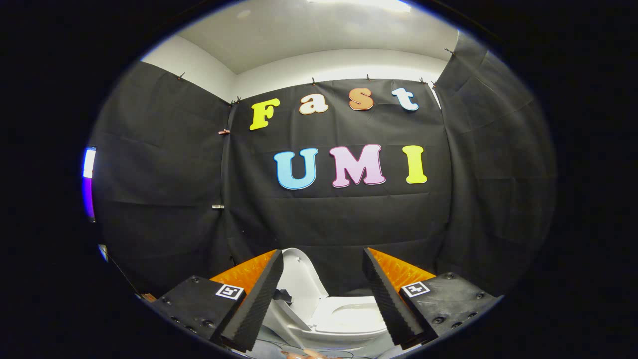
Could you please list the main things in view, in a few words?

Gripper jaws, colorful letters, black cloth, white toilet-like fixture

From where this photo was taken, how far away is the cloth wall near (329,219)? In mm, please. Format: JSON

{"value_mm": 1083}

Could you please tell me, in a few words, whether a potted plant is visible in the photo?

No, there isn't one.

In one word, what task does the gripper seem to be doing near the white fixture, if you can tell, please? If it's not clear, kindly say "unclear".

Unclear

